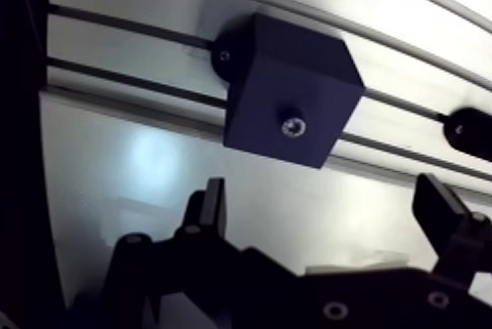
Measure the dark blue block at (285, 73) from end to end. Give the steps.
Real size ≈ 9.7 cm
Edge pixels: (265, 156), (297, 26)
Apparent size = sqrt((297 - 265)^2 + (156 - 26)^2) = 134 px
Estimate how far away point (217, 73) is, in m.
0.300
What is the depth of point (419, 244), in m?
0.451
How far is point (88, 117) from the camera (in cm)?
32.7
